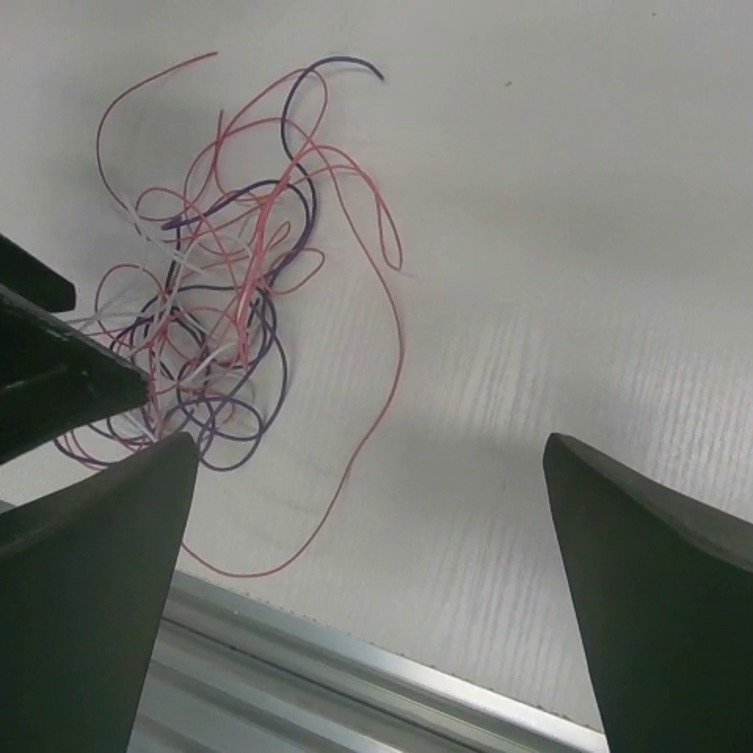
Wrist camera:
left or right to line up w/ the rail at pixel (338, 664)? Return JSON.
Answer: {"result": "left"}
